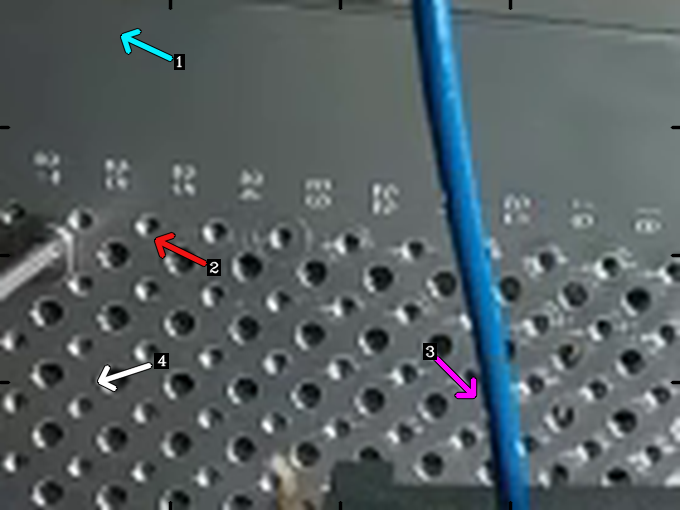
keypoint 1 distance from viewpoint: 44.2 cm
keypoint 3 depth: 45.6 cm
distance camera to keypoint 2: 45.5 cm
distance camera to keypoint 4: 46.8 cm
